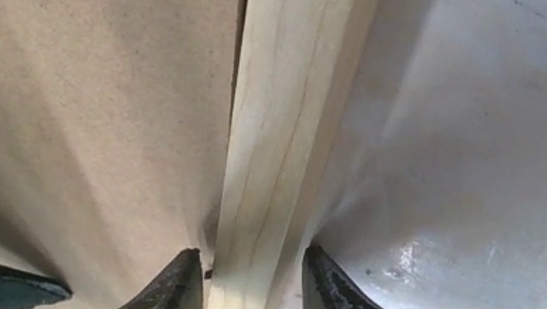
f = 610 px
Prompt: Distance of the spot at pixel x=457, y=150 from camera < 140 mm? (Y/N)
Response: Y

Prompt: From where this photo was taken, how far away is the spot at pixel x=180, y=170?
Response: around 138 mm

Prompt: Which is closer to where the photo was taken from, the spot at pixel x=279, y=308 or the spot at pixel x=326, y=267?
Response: the spot at pixel x=326, y=267

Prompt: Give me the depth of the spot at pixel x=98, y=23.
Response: around 119 mm

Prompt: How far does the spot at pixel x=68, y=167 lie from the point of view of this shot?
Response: around 163 mm

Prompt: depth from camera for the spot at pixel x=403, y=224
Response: around 124 mm

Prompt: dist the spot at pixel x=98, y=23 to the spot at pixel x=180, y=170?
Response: around 37 mm

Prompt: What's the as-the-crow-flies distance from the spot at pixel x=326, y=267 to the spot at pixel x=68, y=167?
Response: around 78 mm

